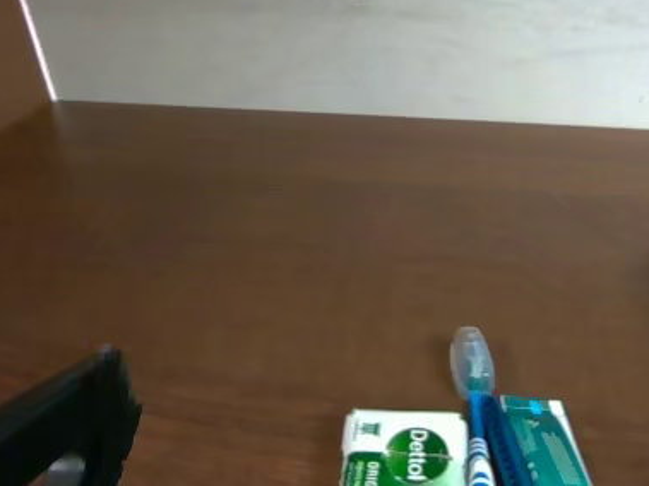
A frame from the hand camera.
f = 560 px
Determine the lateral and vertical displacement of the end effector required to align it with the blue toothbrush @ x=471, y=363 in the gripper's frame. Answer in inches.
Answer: Move 1.4 inches to the right and 5.6 inches down.
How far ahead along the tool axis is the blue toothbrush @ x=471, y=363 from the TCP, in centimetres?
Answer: That'd be 14.9 centimetres.
